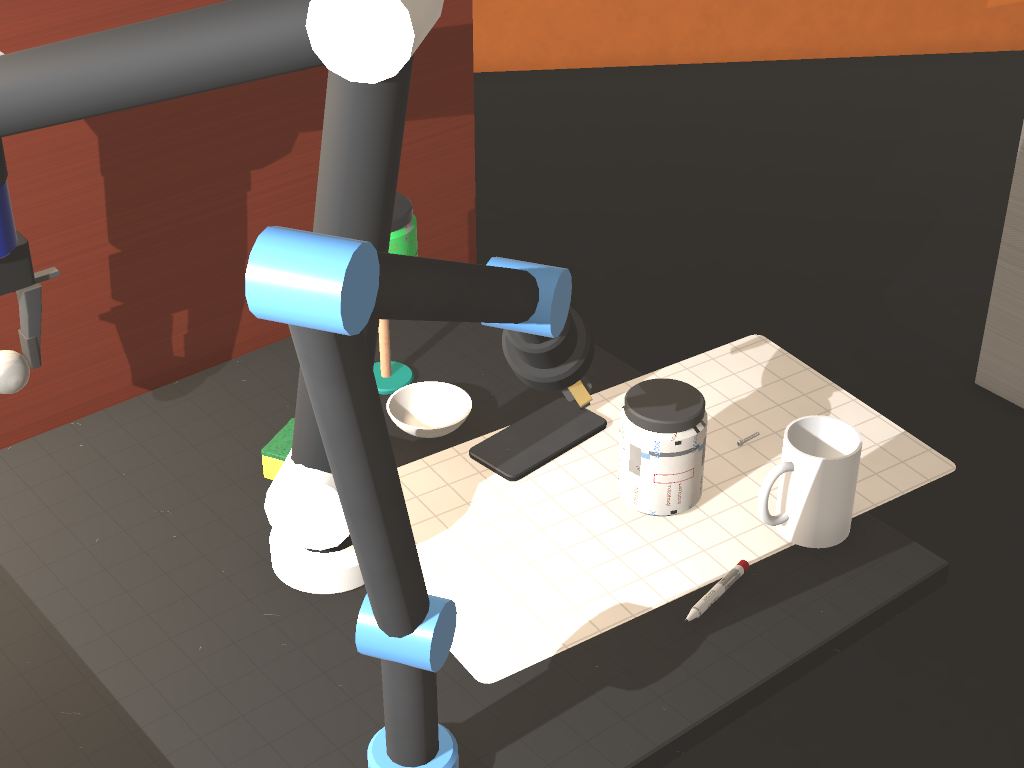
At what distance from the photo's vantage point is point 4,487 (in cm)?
170.0

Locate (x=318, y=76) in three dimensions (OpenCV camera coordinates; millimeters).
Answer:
(-217, -345, 1813)

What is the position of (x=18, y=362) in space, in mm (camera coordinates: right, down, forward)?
(-472, -21, 1547)

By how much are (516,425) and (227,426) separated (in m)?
0.321

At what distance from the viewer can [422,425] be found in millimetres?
1787

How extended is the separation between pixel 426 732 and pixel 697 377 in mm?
697

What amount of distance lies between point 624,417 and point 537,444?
6.02 inches

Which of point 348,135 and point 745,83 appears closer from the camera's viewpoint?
point 348,135

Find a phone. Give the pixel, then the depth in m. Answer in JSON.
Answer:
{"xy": [537, 439], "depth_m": 1.757}

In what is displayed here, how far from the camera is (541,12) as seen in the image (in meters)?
4.412

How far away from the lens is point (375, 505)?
3.656ft

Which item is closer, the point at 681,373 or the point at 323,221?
the point at 323,221

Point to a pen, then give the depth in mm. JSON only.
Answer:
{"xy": [717, 590], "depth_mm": 1544}

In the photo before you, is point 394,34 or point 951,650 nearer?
point 394,34

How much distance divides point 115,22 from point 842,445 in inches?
33.23

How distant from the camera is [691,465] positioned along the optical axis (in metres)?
1.625

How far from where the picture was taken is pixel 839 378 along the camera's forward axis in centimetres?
318.7

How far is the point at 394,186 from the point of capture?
4.430ft

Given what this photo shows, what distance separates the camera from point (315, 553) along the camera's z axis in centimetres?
155.3
